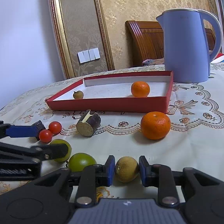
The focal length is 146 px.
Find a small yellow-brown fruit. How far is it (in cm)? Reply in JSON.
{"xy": [126, 169], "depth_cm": 12.6}
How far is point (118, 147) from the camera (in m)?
0.211
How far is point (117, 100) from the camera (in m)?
0.283
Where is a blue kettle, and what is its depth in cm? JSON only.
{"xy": [188, 46], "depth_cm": 35.4}
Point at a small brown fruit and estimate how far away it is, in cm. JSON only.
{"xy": [78, 94], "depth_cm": 39.8}
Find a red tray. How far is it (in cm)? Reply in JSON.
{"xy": [111, 105], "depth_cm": 29.5}
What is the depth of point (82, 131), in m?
0.243
